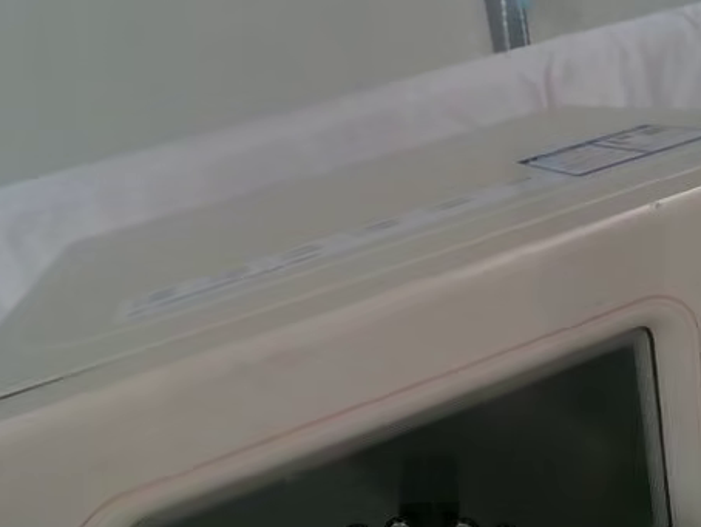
What's the distance to the spot at pixel x=119, y=93 from the camera position (mm)? Number only.
Answer:
744
i need the depth for the spot at pixel x=528, y=152
Give it in mm. Number only.
Answer:
390
I want to know how far the spot at pixel x=2, y=201 is from the camera. Give it in mm. Number only.
Answer:
520
Given the spot at pixel x=45, y=374 and the spot at pixel x=79, y=34, return the one farther from the camera.
Answer:
spot at pixel x=79, y=34
